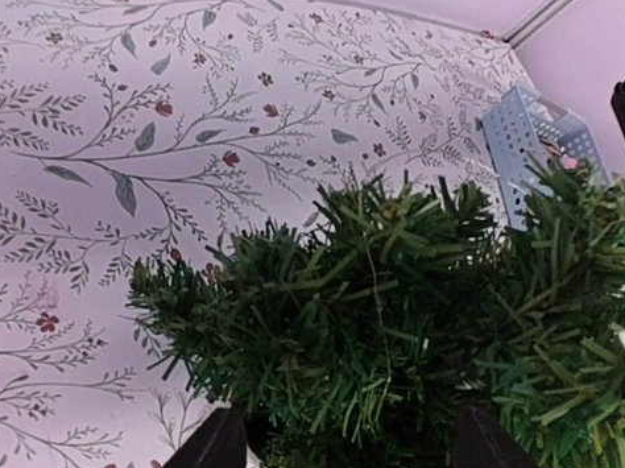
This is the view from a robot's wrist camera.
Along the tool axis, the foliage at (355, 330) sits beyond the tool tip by 0.04 m.
